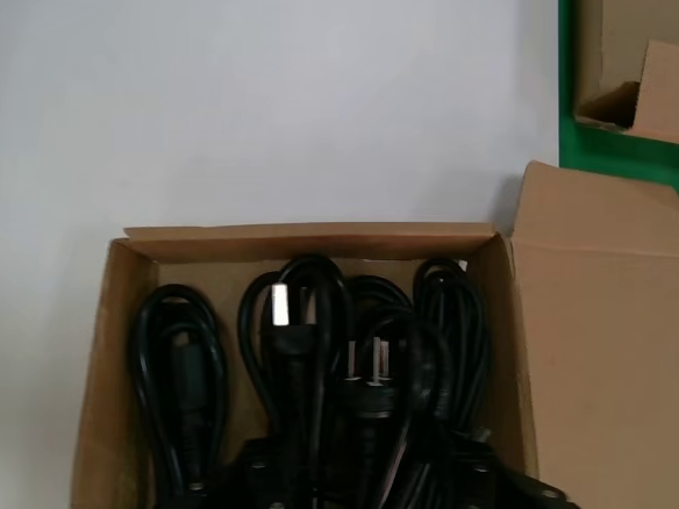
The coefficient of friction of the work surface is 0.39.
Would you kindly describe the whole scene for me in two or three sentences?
An open cardboard box holding several bundled black cables with plugs sits on a white surface, with its lid folded out to the right. Part of another cardboard box is visible in the top right corner, over a green area. Dark parts, probably belonging to the gripper, can be seen along the bottom edge.
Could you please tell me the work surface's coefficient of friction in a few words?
It is 0.39.
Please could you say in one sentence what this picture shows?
The picture shows an open cardboard box with coiled black power cables inside, seen from above.
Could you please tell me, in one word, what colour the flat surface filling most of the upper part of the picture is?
White.
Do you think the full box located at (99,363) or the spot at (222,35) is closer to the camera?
The full box located at (99,363).
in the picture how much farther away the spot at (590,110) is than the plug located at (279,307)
6.6 cm.
